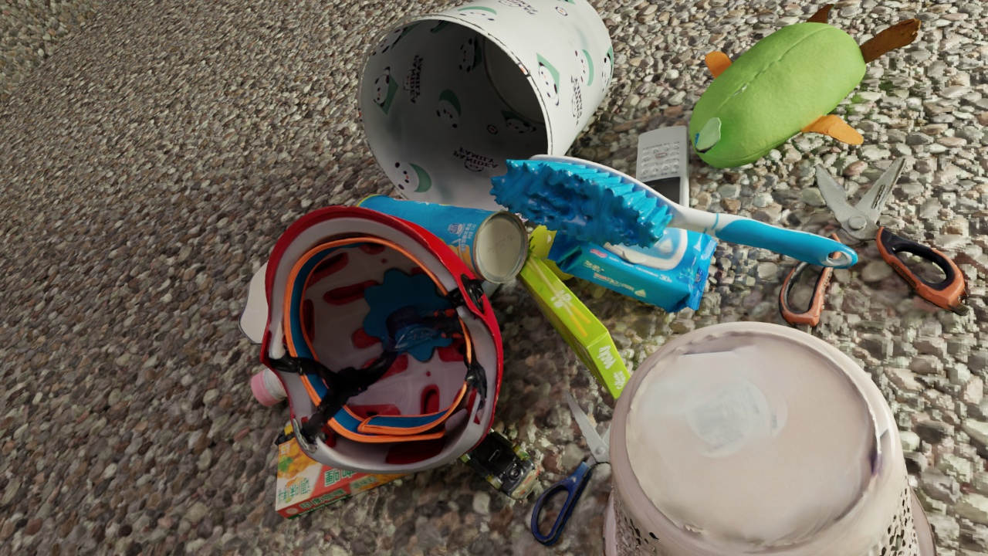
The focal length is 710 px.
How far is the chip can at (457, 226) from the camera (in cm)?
73.1
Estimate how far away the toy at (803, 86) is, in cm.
75.7
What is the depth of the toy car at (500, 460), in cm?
64.0
